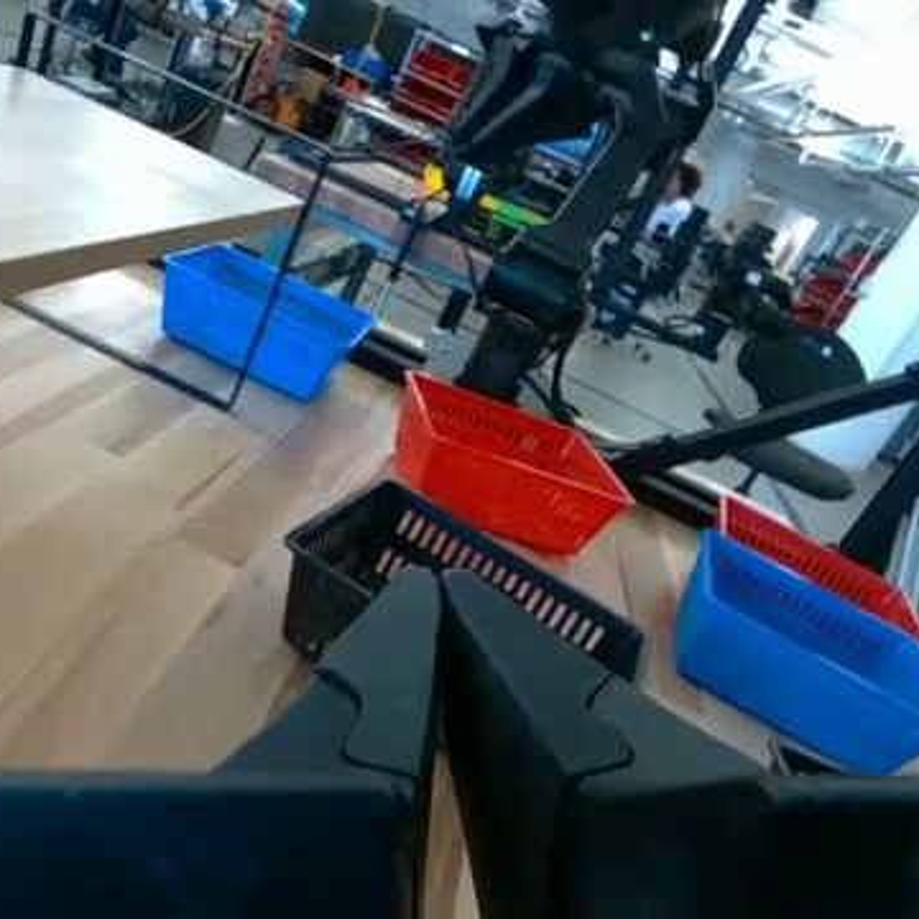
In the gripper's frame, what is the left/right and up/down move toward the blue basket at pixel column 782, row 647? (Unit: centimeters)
right by 21.9 cm; down by 19.9 cm
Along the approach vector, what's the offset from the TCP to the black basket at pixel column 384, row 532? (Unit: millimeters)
304 mm
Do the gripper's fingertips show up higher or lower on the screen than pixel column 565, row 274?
lower
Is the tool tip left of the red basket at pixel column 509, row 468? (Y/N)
Y
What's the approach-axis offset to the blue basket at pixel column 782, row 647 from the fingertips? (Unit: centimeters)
30.7 cm
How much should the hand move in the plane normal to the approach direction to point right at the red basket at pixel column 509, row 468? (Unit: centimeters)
right by 7.5 cm; down by 13.0 cm
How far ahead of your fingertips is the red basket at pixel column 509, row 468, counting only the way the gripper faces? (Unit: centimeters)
41.3 cm
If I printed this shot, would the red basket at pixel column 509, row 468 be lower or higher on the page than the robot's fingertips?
higher
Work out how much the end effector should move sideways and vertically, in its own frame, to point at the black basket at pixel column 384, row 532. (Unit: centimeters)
left by 0.7 cm; down by 12.7 cm
